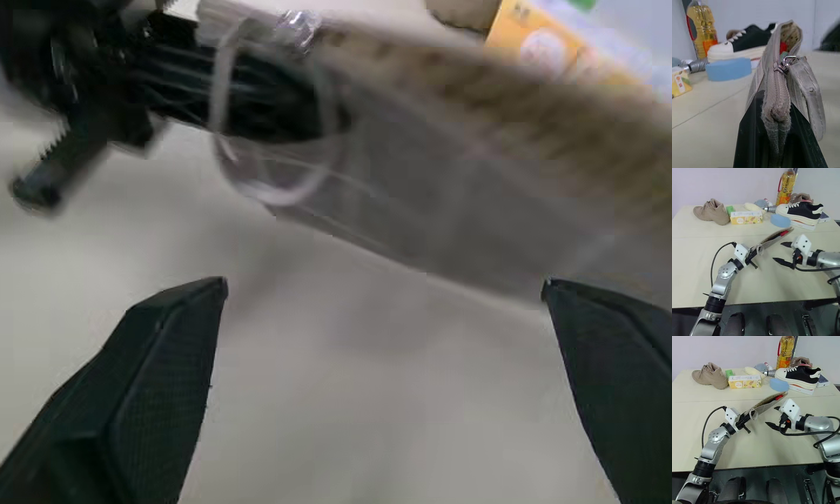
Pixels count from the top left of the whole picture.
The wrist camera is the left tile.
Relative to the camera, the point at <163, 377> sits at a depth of 6.9 centimeters.
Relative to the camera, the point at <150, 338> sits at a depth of 6.8 centimeters.
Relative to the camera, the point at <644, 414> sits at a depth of 6.6 centimeters.
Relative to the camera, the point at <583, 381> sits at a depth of 8.4 centimeters.
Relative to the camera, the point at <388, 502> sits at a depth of 16.3 centimeters.
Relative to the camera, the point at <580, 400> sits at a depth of 8.6 centimeters.
